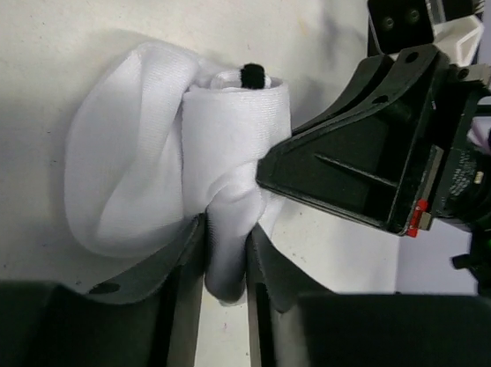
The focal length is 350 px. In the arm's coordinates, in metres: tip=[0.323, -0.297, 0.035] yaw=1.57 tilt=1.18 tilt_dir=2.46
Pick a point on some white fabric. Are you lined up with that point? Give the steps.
White fabric: pixel (168, 138)
Spot straight below the gripper: (225, 226)
Error right in the image ≈ -0.018 m
Error up in the image ≈ 0.037 m
Image right, in the arm's axes = (cos(yaw), sin(yaw)) = (cos(1.57), sin(1.57)) = (0.001, 1.000)
Image up, in the arm's axes = (-sin(yaw), cos(yaw)) = (-1.000, 0.001)
Move = error right × image right + error up × image up = -0.018 × (0.001, 1.000) + 0.037 × (-1.000, 0.001) = (-0.037, -0.018) m
Goal = tip + move = (0.323, -0.297) + (-0.037, -0.018) = (0.286, -0.315) m
Distance to move = √((-0.037)² + (-0.018)²) = 0.041 m
Lined up (within 0.02 m)? 0.041 ≥ 0.02, so no
